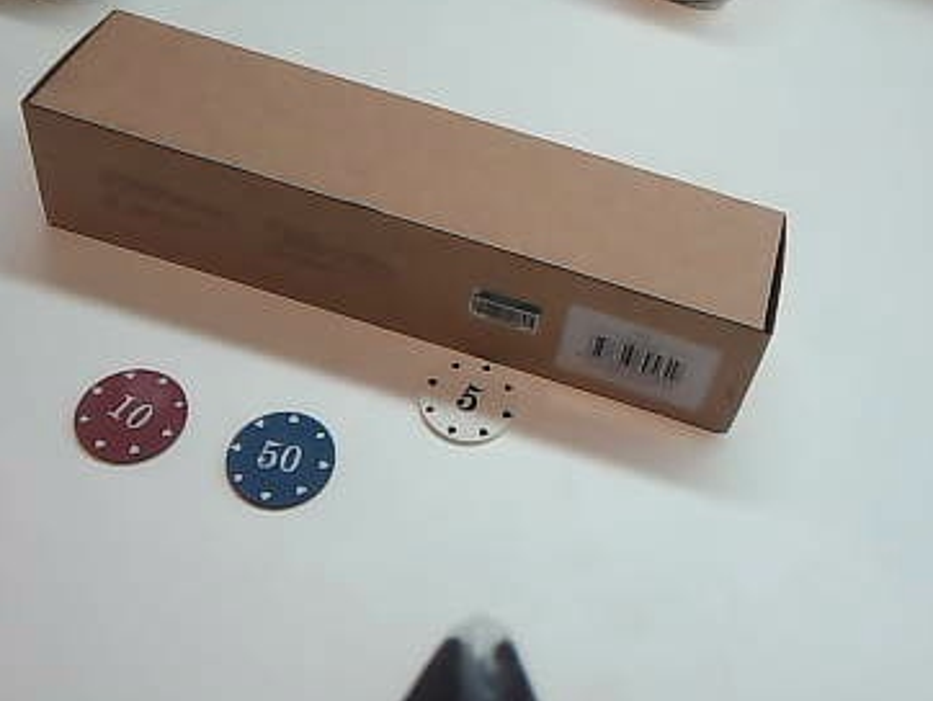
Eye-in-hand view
The blue chip seen at (282, 454) is positioned to the gripper's left.
The red chip seen at (135, 411) is positioned to the gripper's left.
